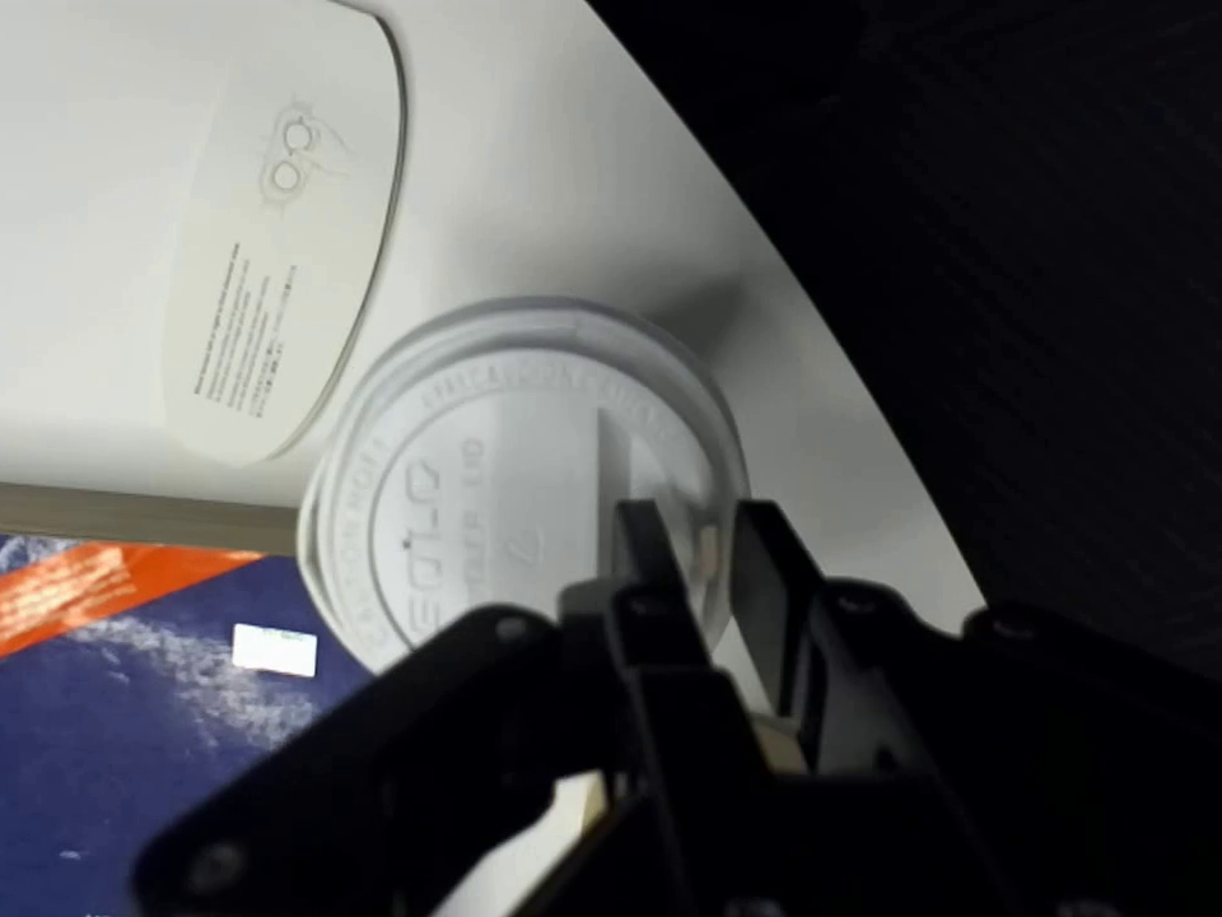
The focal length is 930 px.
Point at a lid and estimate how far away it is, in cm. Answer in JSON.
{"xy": [535, 412], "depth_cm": 17.5}
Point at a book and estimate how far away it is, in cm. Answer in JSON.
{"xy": [93, 653], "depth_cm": 29.8}
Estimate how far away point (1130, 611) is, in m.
1.133
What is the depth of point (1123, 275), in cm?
105.0
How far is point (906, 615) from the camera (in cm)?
12.7
